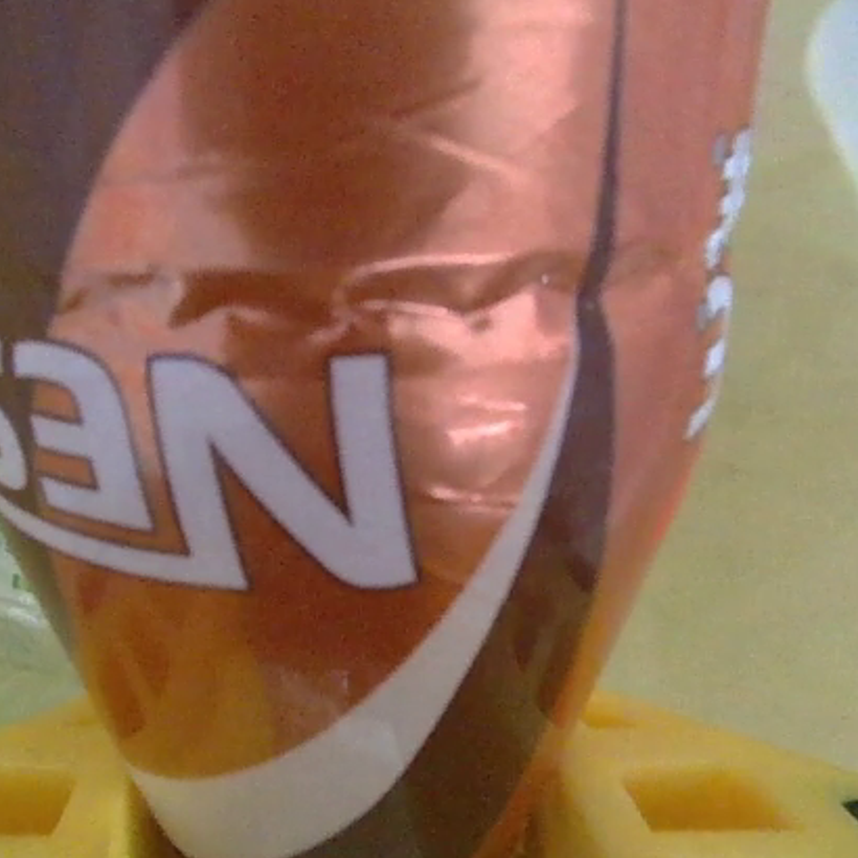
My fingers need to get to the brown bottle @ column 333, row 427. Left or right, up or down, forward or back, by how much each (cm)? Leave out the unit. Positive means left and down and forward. (0.1, -5.0, -2.5)
